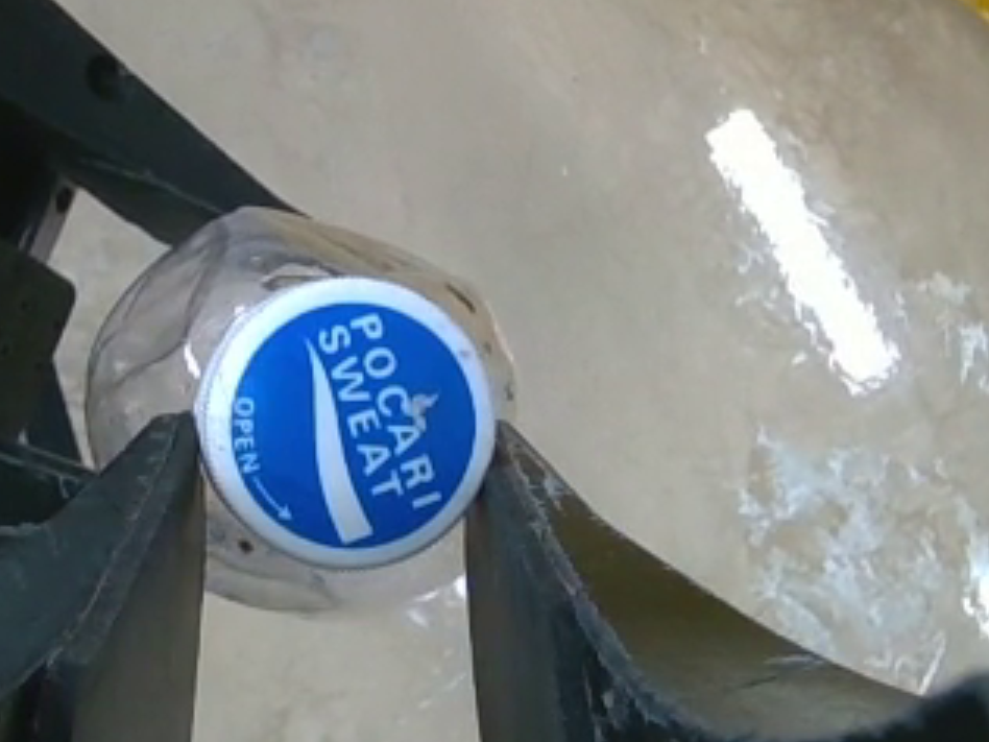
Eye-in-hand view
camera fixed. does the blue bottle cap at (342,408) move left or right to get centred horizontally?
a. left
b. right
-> b
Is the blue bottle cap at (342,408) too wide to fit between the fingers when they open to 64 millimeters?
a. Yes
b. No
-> b
